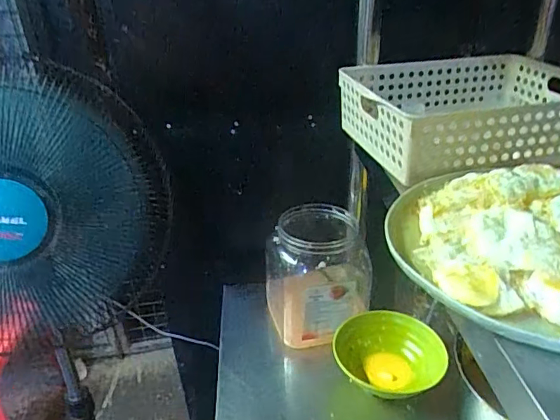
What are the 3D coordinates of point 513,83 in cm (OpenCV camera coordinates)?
(33.9, -18.3, 69.3)

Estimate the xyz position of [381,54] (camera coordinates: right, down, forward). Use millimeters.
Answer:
(149, -229, 705)

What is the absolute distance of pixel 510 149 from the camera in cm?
52.4

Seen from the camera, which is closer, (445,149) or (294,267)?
(445,149)

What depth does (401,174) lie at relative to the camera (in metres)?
0.51

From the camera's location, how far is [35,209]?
61.7 centimetres

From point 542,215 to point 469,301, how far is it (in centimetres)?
13.1

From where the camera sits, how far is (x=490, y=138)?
508mm

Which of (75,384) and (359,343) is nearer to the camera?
(359,343)

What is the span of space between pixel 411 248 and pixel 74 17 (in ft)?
2.85

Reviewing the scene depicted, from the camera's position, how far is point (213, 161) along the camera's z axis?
2.723ft

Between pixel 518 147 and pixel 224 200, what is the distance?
541 millimetres

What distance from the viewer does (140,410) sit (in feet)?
5.18

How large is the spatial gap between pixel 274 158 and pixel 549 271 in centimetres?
55.8

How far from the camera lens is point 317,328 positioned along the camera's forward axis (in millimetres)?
700

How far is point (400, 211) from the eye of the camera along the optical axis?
459 millimetres

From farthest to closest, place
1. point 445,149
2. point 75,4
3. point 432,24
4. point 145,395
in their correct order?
point 145,395 → point 75,4 → point 432,24 → point 445,149

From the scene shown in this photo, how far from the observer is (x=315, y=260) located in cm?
65.7

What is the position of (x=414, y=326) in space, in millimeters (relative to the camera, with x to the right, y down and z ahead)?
(192, 166, 683)

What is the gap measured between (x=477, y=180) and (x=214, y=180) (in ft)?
1.70

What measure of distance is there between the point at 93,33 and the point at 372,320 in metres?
0.76

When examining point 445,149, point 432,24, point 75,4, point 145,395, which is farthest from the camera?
point 145,395

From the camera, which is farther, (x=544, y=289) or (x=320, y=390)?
(x=320, y=390)
